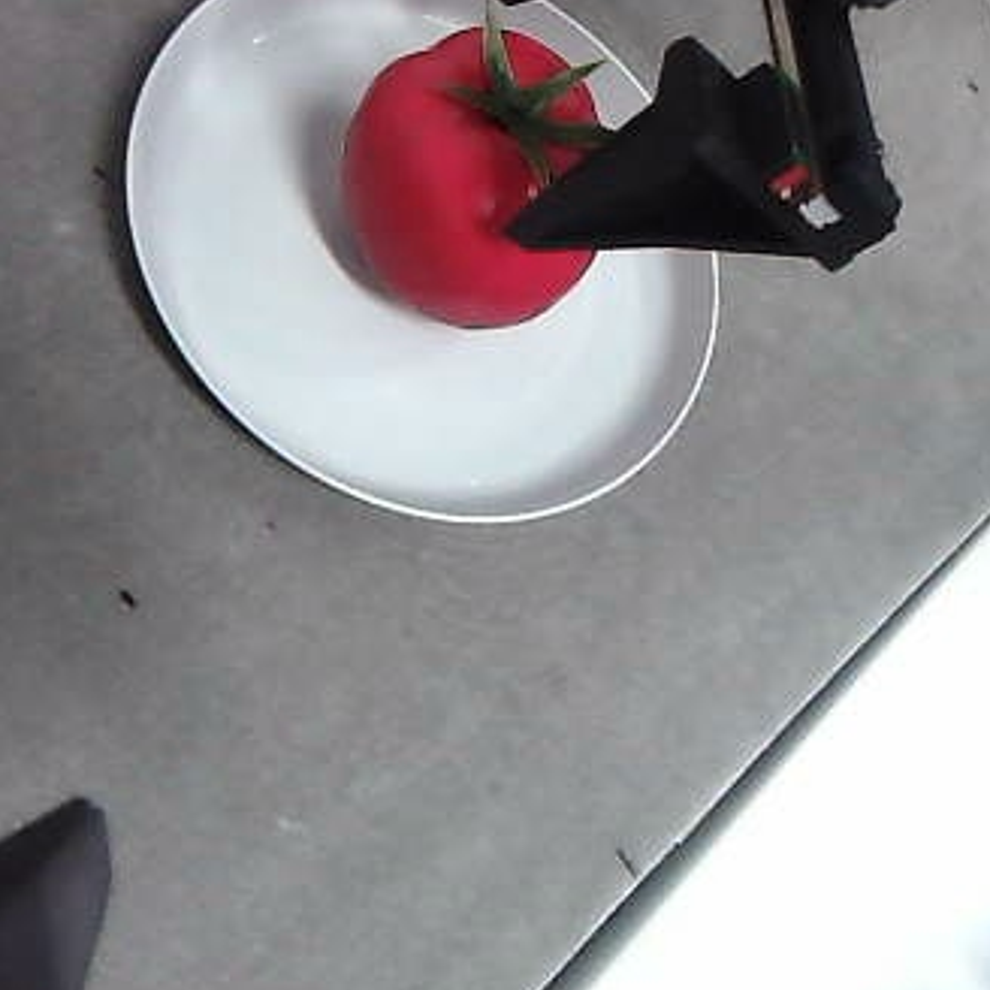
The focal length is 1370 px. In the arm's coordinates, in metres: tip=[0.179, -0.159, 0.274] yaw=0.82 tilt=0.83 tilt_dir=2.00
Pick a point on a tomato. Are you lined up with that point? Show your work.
Tomato: at (442, 197)
Where the gripper would land if lowered straight down: (205, 982)
Gap right in the image ≈ 0.032 m
Gap up in the image ≈ 0.194 m
Image right, in the arm's axes = (cos(yaw), sin(yaw)) = (cos(0.82), sin(0.82)) = (0.682, 0.731)
Image up, in the arm's axes = (-sin(yaw), cos(yaw)) = (-0.731, 0.682)
Move = gap right · image right + gap up · image up = 0.032 · (0.682, 0.731) + 0.194 · (-0.731, 0.682) = (-0.120, 0.156) m
Target = tip + move = (0.179, -0.159) + (-0.120, 0.156) = (0.059, -0.003) m
Length of the move = √((-0.120)² + 0.156²) = 0.197 m
Lined up (within 0.02 m)? 0.197 ≥ 0.02, so no
